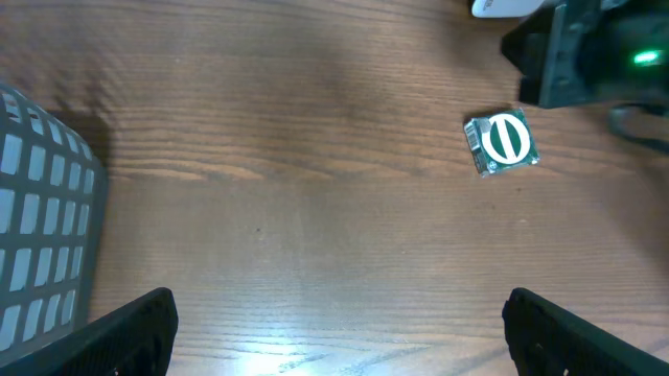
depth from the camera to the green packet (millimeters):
383
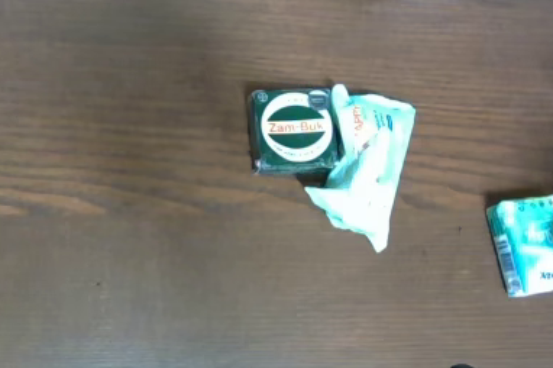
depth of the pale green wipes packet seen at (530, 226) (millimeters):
371
